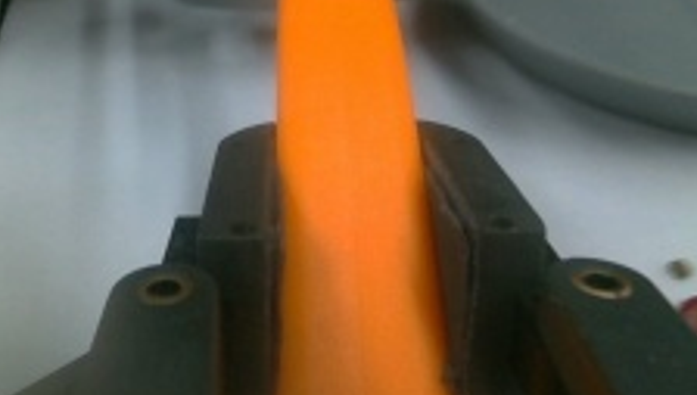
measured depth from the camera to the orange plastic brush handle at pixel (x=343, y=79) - 9 centimetres
